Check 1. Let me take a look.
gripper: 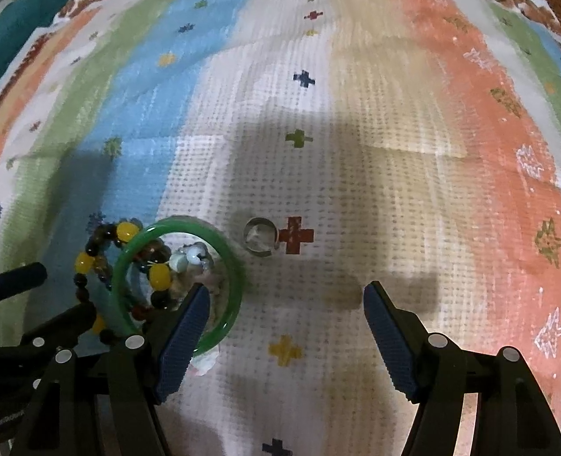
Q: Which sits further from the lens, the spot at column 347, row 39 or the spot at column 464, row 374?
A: The spot at column 347, row 39
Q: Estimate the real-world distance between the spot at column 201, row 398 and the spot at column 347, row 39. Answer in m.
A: Approx. 0.285 m
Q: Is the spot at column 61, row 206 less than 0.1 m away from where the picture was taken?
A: No
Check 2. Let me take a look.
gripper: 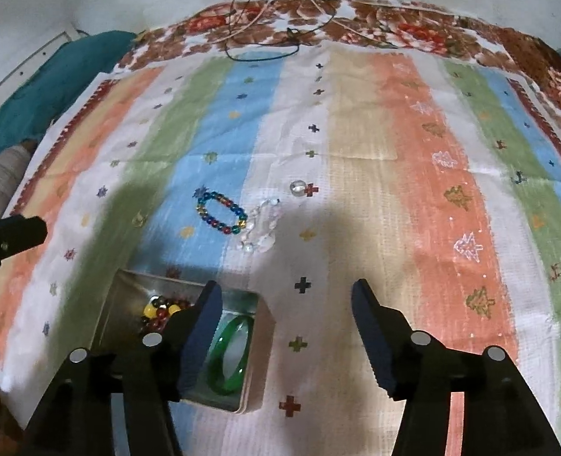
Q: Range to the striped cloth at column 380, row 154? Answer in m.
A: Approx. 0.334 m
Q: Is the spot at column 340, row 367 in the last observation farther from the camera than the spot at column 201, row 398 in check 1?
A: Yes
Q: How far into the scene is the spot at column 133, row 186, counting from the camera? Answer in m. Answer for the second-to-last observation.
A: Approx. 0.163 m
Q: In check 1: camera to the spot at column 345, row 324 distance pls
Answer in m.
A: Approx. 0.124 m
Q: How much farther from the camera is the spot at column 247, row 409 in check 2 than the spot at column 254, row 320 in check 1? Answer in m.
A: 0.031 m
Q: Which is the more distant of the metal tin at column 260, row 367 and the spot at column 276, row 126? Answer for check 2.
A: The spot at column 276, row 126
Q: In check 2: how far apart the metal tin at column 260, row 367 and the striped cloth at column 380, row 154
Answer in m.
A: Approx. 0.292 m
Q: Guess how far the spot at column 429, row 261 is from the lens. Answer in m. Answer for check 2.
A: Approx. 0.252 m
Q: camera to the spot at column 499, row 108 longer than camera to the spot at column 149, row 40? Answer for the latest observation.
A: No
